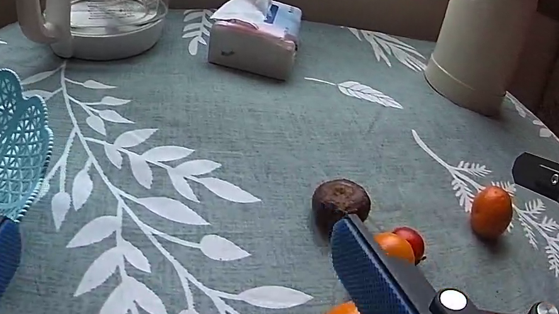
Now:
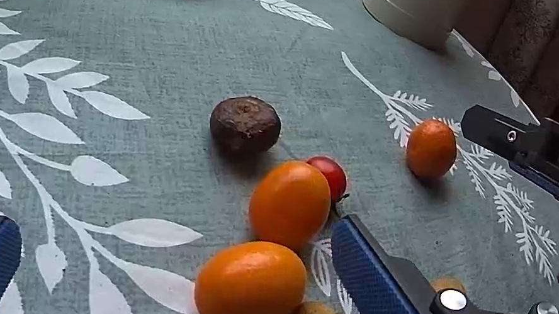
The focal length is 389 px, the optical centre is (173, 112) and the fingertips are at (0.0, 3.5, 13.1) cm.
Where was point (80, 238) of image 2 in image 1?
[216, 304]
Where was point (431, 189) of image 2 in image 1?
[492, 246]
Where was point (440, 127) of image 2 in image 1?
[498, 192]
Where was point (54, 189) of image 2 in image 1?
[188, 263]
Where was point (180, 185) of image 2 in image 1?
[292, 257]
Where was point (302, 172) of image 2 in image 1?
[391, 241]
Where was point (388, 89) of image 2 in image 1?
[453, 161]
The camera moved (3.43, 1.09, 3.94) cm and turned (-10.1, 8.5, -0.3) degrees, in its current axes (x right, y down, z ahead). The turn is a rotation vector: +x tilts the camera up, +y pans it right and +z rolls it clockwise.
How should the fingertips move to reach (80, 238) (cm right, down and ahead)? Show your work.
Same point in image 1: (216, 304)
Lens distortion: too large to triangulate
Estimated depth ≈ 16.4 cm
Right of the camera ≈ -4.1 cm
Down from the camera ≈ 5.6 cm
From the fingertips = (right, down, depth) − fingertips = (-4.1, 5.6, 16.4) − (0.0, 3.5, 13.1) = (-4.1, 2.1, 3.3) cm
Between the fingers? no
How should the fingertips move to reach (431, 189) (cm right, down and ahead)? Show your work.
Same point in image 1: (492, 246)
Lens distortion: too large to triangulate
Estimated depth ≈ 21.6 cm
Right of the camera ≈ 17.4 cm
Down from the camera ≈ 5.2 cm
From the fingertips = (right, down, depth) − fingertips = (17.4, 5.2, 21.6) − (0.0, 3.5, 13.1) = (17.4, 1.7, 8.5) cm
Between the fingers? no
